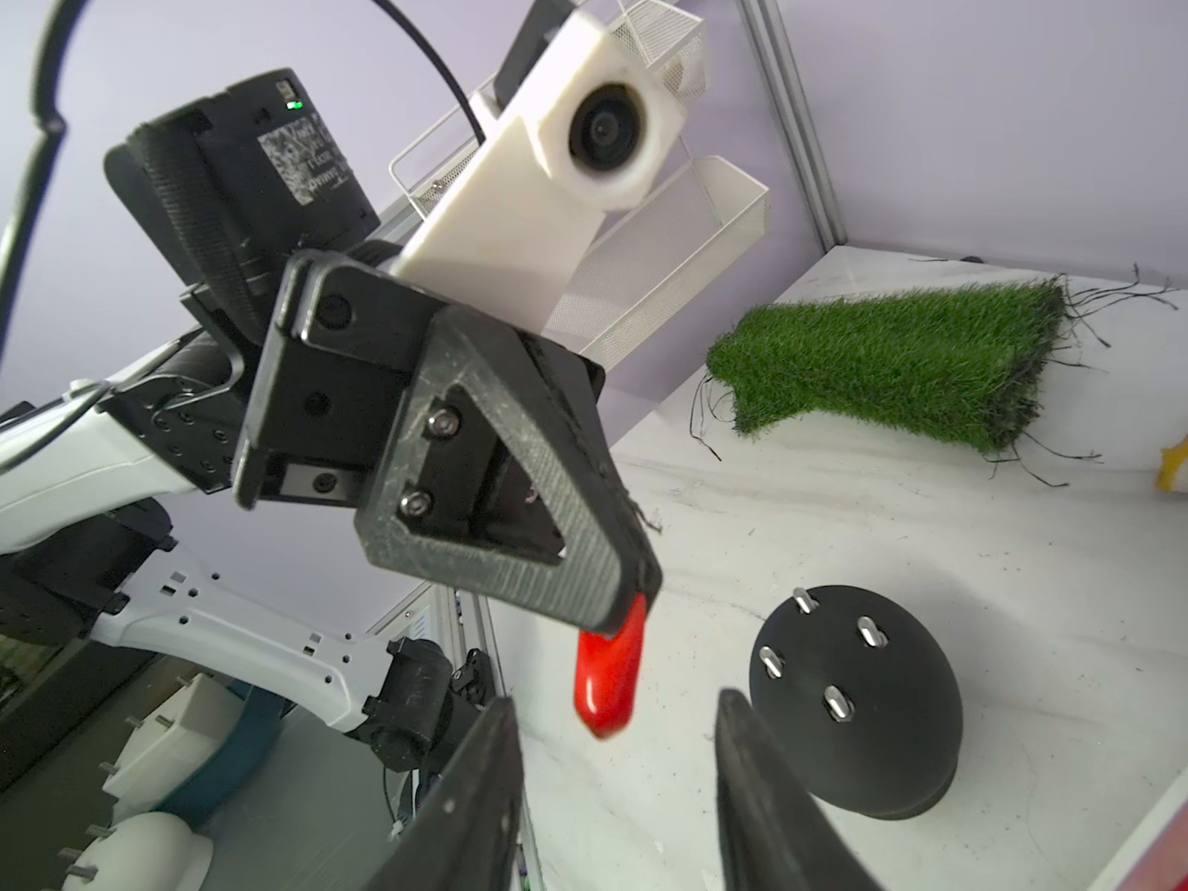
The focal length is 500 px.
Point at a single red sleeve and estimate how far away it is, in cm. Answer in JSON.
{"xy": [609, 679], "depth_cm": 8.9}
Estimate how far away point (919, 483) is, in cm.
44.2
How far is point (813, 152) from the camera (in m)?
0.723
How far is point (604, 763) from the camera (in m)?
0.436
